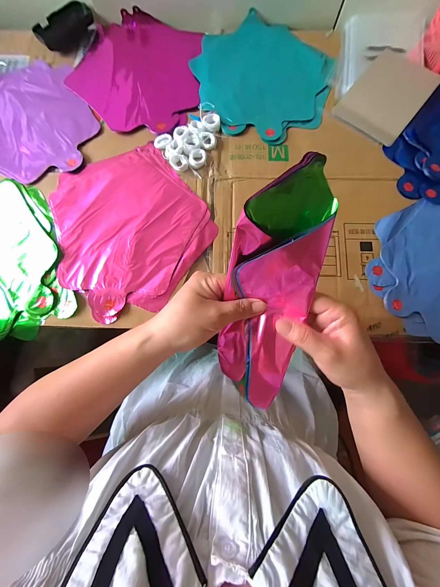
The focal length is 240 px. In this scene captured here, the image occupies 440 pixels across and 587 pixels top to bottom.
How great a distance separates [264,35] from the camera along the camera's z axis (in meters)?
0.442

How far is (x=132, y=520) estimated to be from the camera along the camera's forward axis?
166 mm

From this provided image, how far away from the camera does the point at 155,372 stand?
485 millimetres

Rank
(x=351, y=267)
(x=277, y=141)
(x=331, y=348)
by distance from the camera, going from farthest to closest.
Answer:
(x=277, y=141)
(x=351, y=267)
(x=331, y=348)

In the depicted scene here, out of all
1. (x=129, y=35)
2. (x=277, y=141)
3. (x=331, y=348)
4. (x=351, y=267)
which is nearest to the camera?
(x=331, y=348)

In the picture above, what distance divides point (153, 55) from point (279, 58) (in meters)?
0.239

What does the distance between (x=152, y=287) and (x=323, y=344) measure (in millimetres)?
242

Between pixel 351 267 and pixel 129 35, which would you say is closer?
pixel 351 267

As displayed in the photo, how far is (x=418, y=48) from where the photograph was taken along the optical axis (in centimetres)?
44.3

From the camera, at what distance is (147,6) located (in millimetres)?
460

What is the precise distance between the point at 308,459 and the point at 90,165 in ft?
1.694

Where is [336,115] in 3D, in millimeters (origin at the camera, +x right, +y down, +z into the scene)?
(203, -312, 413)

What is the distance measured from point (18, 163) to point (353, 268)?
22.48 inches

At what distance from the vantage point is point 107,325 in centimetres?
34.3

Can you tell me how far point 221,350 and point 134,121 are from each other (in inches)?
16.57

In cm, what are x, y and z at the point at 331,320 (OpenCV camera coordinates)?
(11.0, 2.6, 23.2)

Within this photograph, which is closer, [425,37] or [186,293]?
[186,293]

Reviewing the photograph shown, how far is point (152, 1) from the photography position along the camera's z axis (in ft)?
1.517

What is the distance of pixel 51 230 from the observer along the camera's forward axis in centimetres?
37.2

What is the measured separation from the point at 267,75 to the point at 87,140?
33.8cm

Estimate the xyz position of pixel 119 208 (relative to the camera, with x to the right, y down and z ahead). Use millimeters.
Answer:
(-159, -135, 373)

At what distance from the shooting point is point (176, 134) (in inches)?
15.62

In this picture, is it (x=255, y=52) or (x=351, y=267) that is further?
(x=255, y=52)
